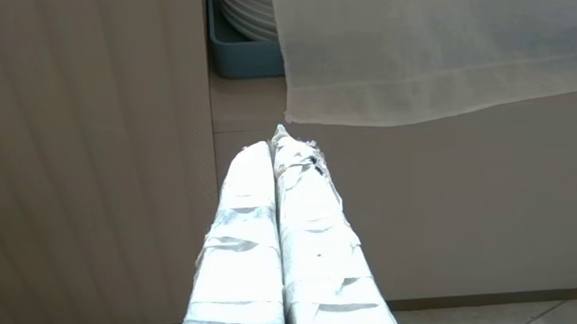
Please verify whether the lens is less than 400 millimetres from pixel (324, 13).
No.
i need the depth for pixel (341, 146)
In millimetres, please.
About 531 millimetres.
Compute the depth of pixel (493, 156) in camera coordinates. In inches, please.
About 22.5 inches.
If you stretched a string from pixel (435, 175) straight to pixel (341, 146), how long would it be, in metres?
About 0.122 metres.
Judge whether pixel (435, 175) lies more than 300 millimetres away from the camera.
Yes.
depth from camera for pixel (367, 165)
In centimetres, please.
About 55.5 centimetres.
